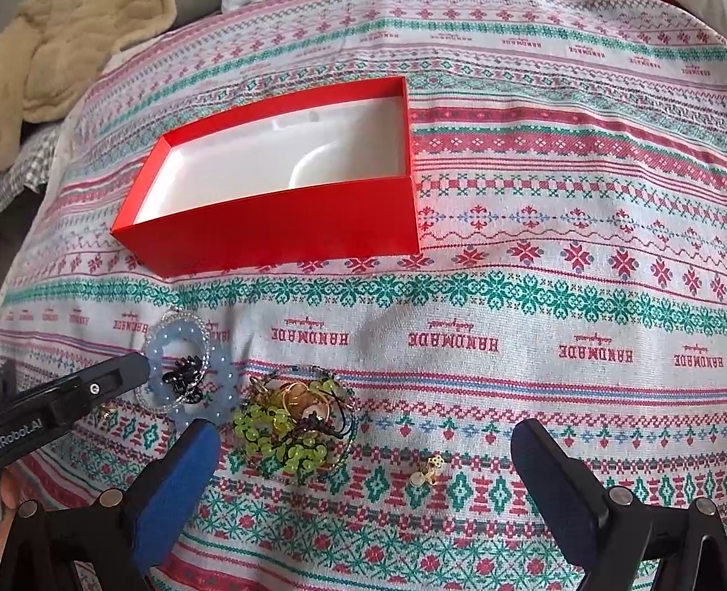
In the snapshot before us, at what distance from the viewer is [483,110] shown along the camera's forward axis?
214 mm

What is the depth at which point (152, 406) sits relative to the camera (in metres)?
0.169

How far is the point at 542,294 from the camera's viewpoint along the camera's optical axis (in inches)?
5.80

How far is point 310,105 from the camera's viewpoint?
19.3 centimetres

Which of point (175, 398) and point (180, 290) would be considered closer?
point (175, 398)

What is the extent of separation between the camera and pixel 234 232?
168 millimetres

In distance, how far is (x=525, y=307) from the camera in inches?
5.77

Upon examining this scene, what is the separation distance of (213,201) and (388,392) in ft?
0.474

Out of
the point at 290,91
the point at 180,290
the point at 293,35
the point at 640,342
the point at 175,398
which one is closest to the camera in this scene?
the point at 640,342

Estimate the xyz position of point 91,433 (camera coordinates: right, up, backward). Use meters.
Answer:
(-0.181, -0.087, -0.167)

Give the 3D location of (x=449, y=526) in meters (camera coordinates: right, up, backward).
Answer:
(0.032, -0.086, -0.109)

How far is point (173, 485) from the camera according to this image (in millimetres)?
69

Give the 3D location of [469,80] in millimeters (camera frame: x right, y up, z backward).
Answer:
(80, 168, -226)

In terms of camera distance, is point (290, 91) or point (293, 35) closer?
point (290, 91)

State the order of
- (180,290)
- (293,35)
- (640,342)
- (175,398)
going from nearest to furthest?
1. (640,342)
2. (175,398)
3. (180,290)
4. (293,35)

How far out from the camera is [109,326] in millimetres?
200

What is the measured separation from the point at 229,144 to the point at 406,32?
213 mm

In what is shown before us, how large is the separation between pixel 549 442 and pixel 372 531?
0.078 meters

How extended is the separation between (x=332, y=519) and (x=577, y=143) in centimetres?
25.7

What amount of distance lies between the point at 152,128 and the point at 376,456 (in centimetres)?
36.9

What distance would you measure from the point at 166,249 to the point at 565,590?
261 millimetres

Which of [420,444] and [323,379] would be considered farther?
[323,379]

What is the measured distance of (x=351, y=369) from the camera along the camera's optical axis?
0.158 metres
